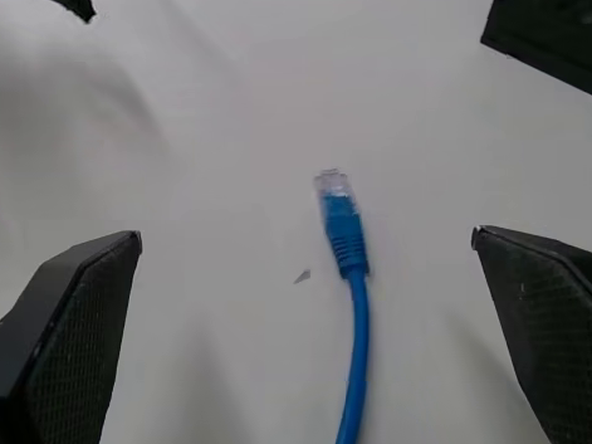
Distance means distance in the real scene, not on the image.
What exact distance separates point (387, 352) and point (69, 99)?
17.1 centimetres

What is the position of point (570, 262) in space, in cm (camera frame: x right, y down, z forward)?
(4.1, 0.6, 7.8)

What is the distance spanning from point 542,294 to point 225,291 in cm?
9.7

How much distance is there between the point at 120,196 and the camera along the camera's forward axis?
0.179 metres

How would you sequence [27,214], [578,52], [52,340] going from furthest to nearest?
[578,52] → [27,214] → [52,340]

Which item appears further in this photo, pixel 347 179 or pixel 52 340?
pixel 347 179

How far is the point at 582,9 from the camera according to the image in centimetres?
20.7

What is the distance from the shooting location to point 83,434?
7.0cm

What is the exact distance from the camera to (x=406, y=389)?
137 mm

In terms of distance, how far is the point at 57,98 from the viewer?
21.3 cm

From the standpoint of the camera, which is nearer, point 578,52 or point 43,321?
point 43,321

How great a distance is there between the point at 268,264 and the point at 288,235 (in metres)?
0.013

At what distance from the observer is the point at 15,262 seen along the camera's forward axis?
160 millimetres

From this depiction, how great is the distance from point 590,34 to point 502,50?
39 mm

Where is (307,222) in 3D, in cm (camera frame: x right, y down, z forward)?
(0.4, 0.0, 17.4)

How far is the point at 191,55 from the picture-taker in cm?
23.4

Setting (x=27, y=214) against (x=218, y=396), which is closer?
(x=218, y=396)

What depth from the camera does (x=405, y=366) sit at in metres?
0.141

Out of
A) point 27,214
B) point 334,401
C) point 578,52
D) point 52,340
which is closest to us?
point 52,340

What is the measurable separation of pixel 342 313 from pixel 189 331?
4.6 centimetres

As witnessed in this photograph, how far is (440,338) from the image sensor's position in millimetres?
145

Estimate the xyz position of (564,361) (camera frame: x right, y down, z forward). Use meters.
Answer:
(0.040, 0.021, 0.077)

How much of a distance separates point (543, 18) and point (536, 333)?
0.610 ft
